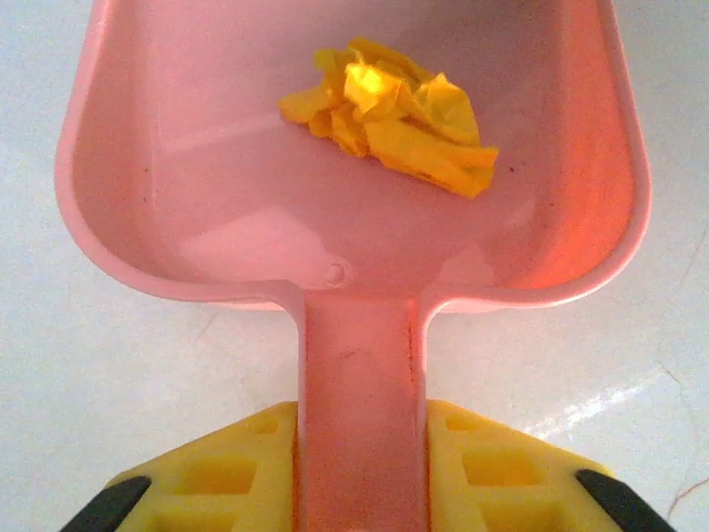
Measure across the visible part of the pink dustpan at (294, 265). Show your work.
True size ≈ 11.3 cm
Edge pixels: (99, 265), (623, 265)
Size in pixels = 623 - 99 = 524 px
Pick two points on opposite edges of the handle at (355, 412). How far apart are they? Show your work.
True size ≈ 2.4 cm
Edge pixels: (299, 412), (424, 412)
Size in pixels = 424 - 299 = 125 px
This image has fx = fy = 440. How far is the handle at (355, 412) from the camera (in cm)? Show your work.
Depth = focal length * true size / size in pixels = 440 * 2.4 / 125 = 8.4 cm
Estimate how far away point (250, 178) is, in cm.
13.9
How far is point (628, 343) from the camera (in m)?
0.13
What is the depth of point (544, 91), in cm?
14.4
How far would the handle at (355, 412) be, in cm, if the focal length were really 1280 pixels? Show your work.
Depth = focal length * true size / size in pixels = 1280 * 2.4 / 125 = 24.6 cm
